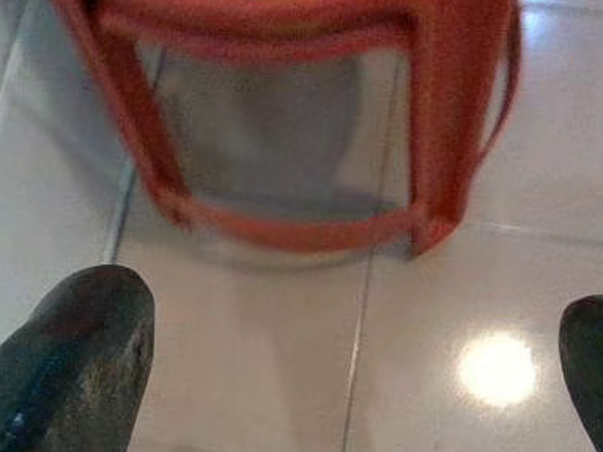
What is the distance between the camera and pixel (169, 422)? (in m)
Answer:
0.681 m
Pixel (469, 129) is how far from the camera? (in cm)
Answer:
48.9 cm
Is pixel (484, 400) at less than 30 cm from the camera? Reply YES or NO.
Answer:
NO
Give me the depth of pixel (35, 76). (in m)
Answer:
0.530 m
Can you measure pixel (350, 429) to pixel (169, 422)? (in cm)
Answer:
19.4 cm
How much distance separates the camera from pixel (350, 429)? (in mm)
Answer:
656 mm
